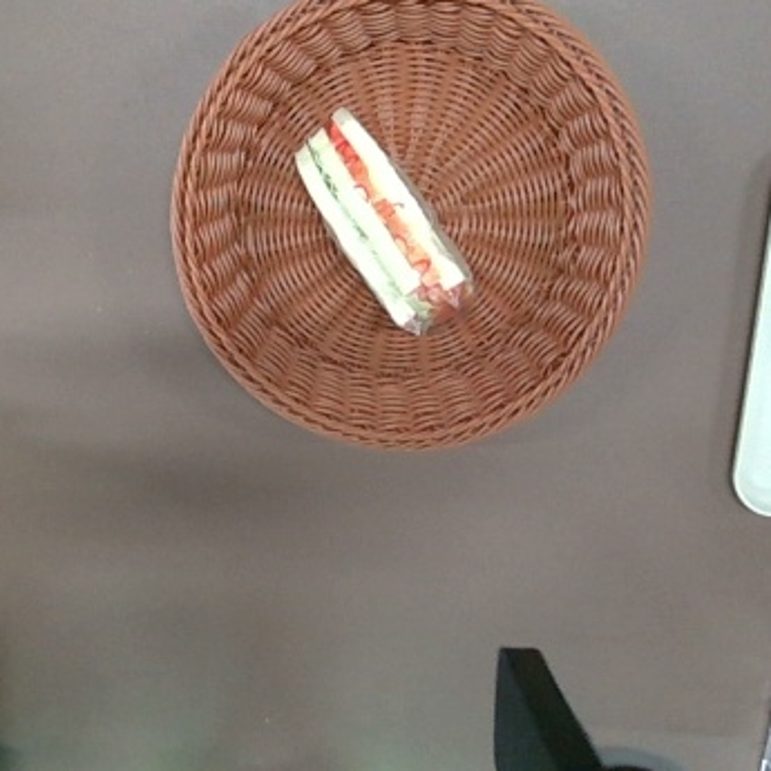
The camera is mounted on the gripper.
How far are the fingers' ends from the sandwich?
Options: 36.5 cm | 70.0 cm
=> 36.5 cm
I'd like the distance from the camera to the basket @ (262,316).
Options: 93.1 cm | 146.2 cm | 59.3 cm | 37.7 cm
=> 59.3 cm
